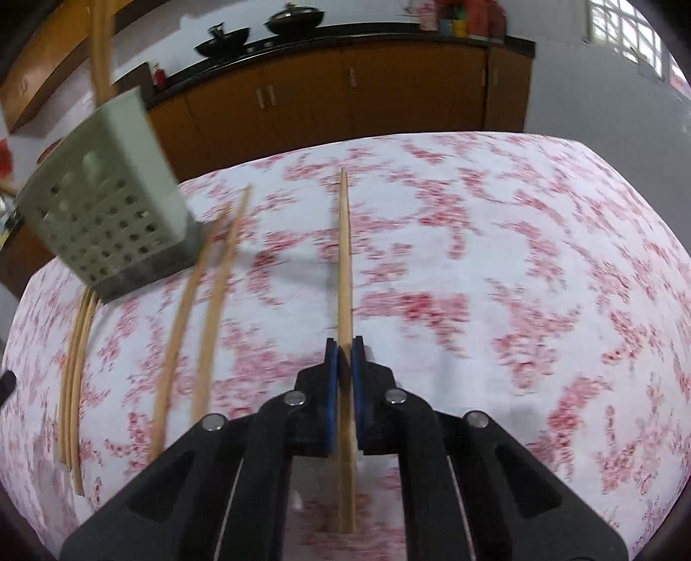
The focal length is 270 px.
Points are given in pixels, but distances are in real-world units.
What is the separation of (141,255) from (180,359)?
0.309ft

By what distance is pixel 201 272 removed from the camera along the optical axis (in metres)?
0.18

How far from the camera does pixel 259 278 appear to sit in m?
0.17

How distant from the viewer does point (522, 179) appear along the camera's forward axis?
0.22 m

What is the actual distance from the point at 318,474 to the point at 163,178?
0.21 m

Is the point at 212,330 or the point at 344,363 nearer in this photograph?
the point at 344,363

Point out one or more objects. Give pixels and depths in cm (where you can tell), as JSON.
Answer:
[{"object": "single chopstick", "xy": [344, 259], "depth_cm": 17.2}, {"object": "pale green perforated holder", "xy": [108, 216]}, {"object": "red-flowered white cloth", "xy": [475, 259], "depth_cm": 16.0}]

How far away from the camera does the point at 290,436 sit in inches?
2.45

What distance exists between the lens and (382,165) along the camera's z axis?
0.796 ft

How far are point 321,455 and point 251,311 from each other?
0.11m

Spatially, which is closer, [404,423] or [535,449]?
[404,423]

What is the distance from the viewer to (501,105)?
1114 millimetres

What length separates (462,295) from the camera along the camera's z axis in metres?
0.14

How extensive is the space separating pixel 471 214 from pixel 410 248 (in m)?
0.07

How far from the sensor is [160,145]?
3.253 ft

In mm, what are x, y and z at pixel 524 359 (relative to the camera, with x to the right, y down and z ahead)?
(96, 42, 114)

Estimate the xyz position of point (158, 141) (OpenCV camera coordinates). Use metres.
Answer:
(-0.954, -0.720, 0.971)

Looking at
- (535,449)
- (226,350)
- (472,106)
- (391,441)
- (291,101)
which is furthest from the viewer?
(472,106)
